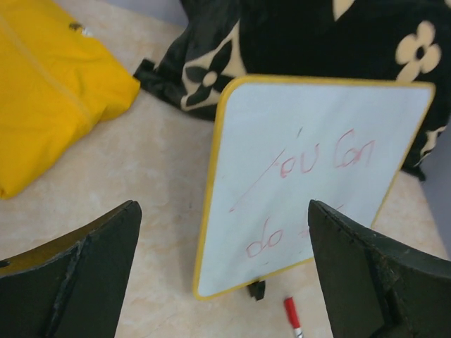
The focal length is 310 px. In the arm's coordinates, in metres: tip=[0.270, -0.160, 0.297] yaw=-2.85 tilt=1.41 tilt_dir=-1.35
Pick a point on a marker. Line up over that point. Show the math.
Marker: pixel (289, 305)
Where the gripper would land: (126, 290)
Gap right in the image ~ 0.237 m
Gap up in the image ~ -0.007 m
Image right, in the arm's axes = (cos(yaw), sin(yaw)) = (cos(-2.85), sin(-2.85)) = (-0.958, -0.287)
Image up, in the arm's axes = (-sin(yaw), cos(yaw)) = (0.287, -0.958)
Move = gap right * image right + gap up * image up = 0.237 * (-0.958, -0.287) + (-0.007) * (0.287, -0.958) = (-0.229, -0.061) m
Target = tip + move = (0.270, -0.160) + (-0.229, -0.061) = (0.041, -0.221) m
Distance to move = sqrt((-0.229)**2 + (-0.061)**2) = 0.237 m
Lined up before moving (within 0.02 m)? 0.237 >= 0.02, so no
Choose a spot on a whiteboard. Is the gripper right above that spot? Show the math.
Whiteboard: pixel (314, 135)
Where the gripper would land: (126, 290)
Gap right in the image ~ 0.149 m
Gap up in the image ~ 0.144 m
Image right, in the arm's axes = (cos(yaw), sin(yaw)) = (cos(-2.85), sin(-2.85)) = (-0.958, -0.287)
Image up, in the arm's axes = (-sin(yaw), cos(yaw)) = (0.287, -0.958)
Move = gap right * image right + gap up * image up = 0.149 * (-0.958, -0.287) + 0.144 * (0.287, -0.958) = (-0.101, -0.181) m
Target = tip + move = (0.270, -0.160) + (-0.101, -0.181) = (0.169, -0.341) m
Distance to move = sqrt((-0.101)**2 + (-0.181)**2) = 0.207 m
Lined up (within 0.02 m)? 0.207 >= 0.02, so no
